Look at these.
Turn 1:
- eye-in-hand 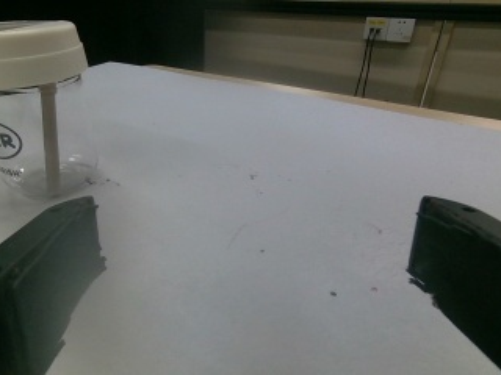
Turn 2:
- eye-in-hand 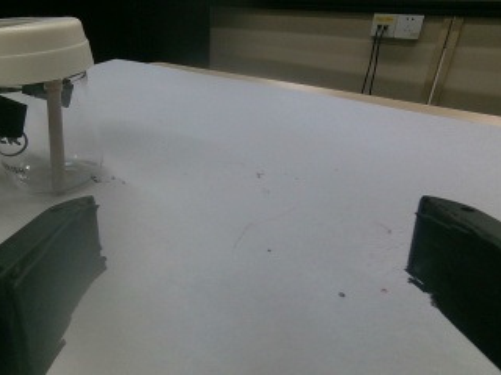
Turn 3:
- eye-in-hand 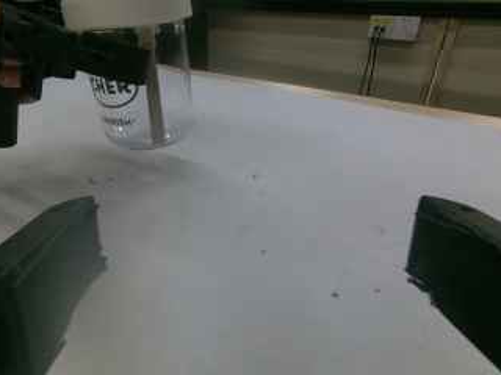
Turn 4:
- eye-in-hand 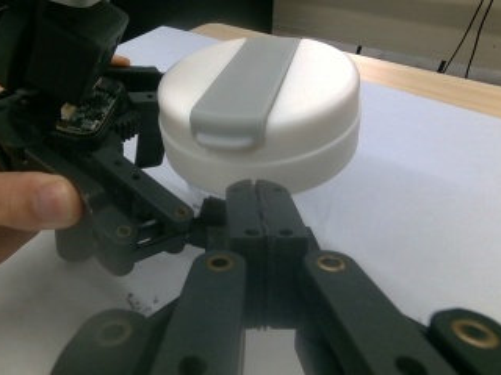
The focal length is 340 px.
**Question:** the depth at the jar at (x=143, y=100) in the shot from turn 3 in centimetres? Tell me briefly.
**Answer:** About 22.2 cm from the camera.

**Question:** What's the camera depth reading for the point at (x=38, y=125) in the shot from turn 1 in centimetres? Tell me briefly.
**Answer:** Roughly 21.0 cm from the viewpoint.

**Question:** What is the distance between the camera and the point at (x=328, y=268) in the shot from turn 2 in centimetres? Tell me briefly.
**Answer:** About 19.0 cm.

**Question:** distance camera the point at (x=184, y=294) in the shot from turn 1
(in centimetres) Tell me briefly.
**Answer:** Looks like 17.4 cm.

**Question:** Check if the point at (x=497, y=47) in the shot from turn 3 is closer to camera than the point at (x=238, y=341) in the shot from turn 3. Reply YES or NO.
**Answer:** NO.

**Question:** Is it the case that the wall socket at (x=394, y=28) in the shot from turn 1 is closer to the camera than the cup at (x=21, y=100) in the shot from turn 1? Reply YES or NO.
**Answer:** NO.

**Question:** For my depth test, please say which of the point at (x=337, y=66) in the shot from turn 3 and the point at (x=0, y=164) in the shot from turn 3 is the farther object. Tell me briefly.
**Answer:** the point at (x=337, y=66) in the shot from turn 3

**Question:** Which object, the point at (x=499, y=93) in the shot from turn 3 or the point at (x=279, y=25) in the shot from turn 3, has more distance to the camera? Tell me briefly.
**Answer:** The point at (x=279, y=25) in the shot from turn 3 sits farther back.

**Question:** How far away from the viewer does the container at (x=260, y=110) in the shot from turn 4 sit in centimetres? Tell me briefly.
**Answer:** Around 11.1 cm.

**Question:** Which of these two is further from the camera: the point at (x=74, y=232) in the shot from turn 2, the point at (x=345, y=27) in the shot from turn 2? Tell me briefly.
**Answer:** the point at (x=345, y=27) in the shot from turn 2

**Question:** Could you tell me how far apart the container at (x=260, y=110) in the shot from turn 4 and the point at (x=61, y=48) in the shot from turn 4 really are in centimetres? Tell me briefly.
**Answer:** Estimated: 7.0 cm.

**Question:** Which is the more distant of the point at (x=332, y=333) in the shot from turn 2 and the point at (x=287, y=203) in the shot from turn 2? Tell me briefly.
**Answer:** Probably the point at (x=287, y=203) in the shot from turn 2.

